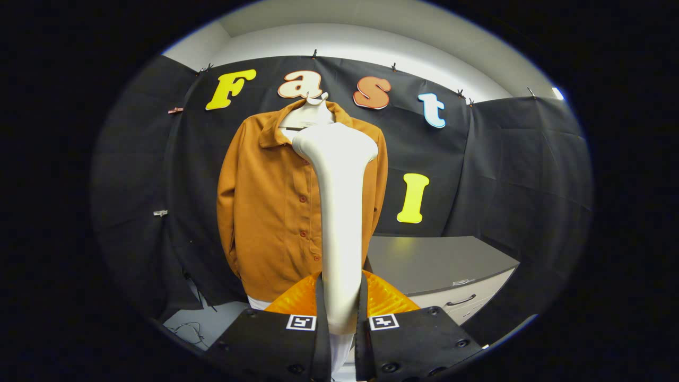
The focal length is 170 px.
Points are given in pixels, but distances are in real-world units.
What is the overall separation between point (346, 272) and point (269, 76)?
3.589 feet

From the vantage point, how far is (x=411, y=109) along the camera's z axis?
0.801 meters

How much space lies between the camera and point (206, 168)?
2.216 feet

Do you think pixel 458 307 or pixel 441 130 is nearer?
pixel 458 307

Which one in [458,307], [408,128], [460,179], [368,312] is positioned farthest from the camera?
[460,179]

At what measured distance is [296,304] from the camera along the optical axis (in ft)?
0.269

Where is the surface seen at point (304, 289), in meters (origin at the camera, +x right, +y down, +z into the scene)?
(-0.026, 0.071, 0.100)

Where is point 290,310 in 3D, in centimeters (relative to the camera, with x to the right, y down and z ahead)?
(-3.0, 7.3, 7.5)

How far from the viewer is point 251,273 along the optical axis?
1.248ft

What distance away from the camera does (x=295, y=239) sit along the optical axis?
0.403 meters

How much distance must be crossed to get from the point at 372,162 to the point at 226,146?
28.75 inches

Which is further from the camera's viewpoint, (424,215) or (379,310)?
(424,215)

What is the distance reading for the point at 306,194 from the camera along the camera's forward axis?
398mm

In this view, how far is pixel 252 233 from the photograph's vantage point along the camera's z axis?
38.1cm

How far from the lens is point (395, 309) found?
7.6 centimetres

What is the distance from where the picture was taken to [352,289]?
0.104m

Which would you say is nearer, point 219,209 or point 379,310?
point 379,310

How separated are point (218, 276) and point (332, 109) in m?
1.177

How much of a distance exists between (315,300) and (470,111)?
144.6 centimetres

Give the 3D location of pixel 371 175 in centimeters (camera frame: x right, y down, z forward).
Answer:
(6.8, -6.4, 41.8)

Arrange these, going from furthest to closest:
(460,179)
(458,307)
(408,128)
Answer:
(460,179)
(408,128)
(458,307)

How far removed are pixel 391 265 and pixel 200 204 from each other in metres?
0.937

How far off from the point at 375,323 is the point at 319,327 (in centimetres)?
2.7
